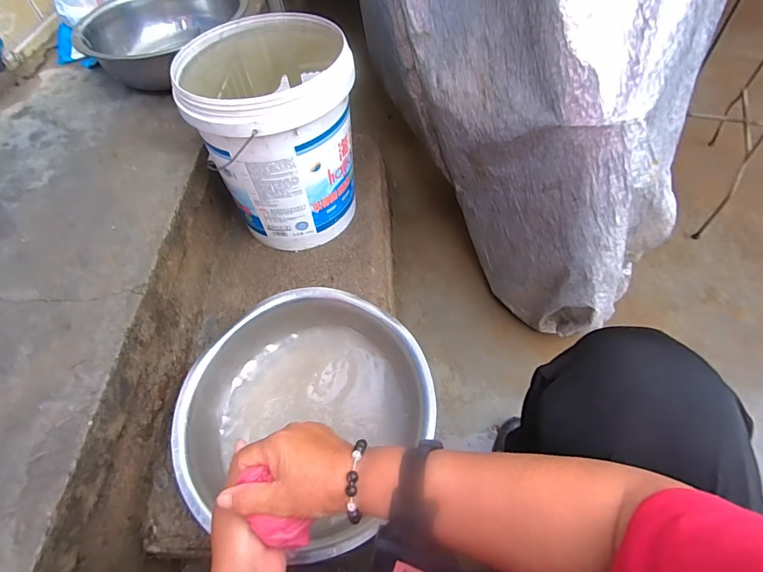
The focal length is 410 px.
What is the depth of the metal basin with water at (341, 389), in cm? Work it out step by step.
Opposite edges: (303, 287), (303, 564)
Real span ≈ 41.2 cm
Span in the image = 564 − 287 = 277 px
Distance from the camera = focal length × real span ÷ span in the image = 410 × 41.2 ÷ 277 = 61.0 cm
